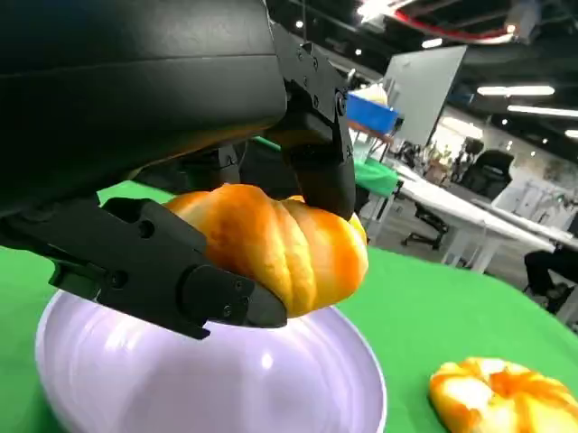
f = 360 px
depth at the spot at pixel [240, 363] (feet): 0.7
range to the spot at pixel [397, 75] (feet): 5.1
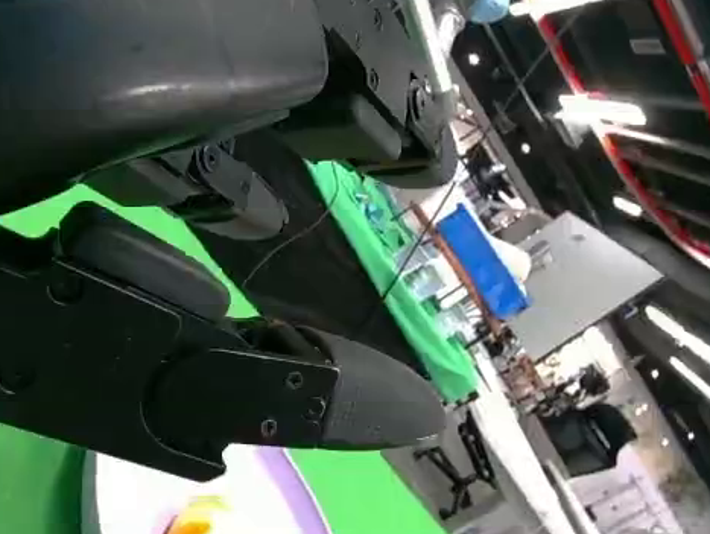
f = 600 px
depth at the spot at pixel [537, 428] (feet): 12.8
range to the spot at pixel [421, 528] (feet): 2.1
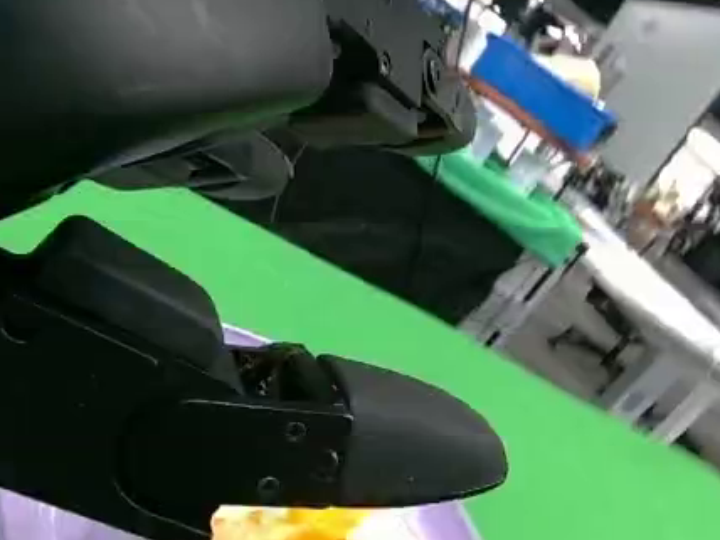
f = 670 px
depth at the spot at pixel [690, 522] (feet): 1.7
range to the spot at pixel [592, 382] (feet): 11.5
